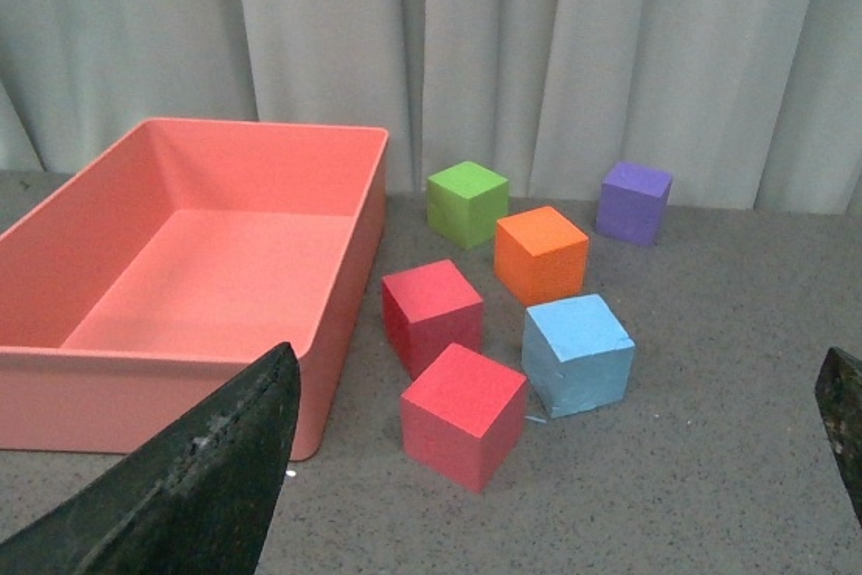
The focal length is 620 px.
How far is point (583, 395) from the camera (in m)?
0.448
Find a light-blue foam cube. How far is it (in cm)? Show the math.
Position in the image: (578, 353)
Edges: (565, 298), (591, 409)
Apparent size = √((591 − 565)² + (409 − 298)²) = 114 px
True size ≈ 8.3 cm
Depth = focal length × true size ÷ apparent size = 620 × 8.3 ÷ 114 = 45.1 cm
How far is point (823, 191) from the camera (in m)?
0.714
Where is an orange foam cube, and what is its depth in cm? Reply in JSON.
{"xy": [539, 249], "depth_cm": 53.0}
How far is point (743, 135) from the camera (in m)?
0.681
